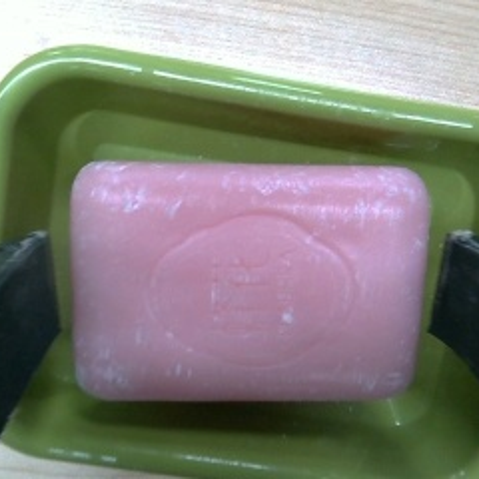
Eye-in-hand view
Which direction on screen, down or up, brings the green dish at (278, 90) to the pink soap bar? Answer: down
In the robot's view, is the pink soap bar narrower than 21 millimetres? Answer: No
